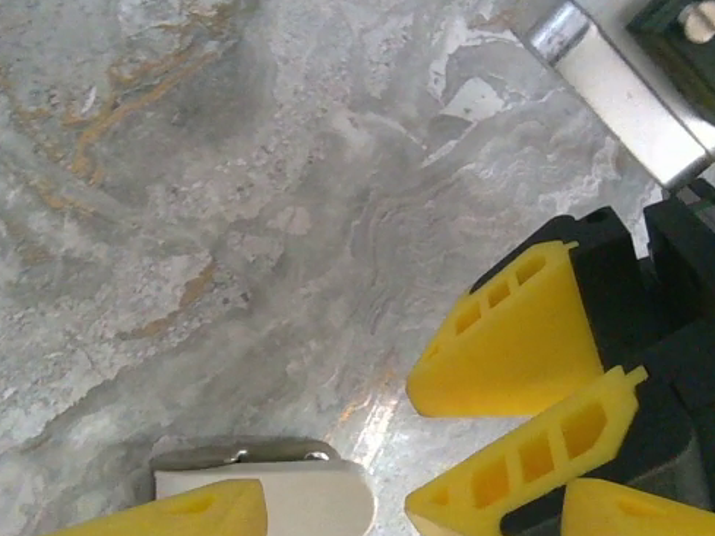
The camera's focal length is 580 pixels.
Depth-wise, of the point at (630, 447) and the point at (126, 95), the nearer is the point at (630, 447).
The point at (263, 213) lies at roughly 0.215 meters from the camera.
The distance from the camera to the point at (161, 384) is 0.191 meters.
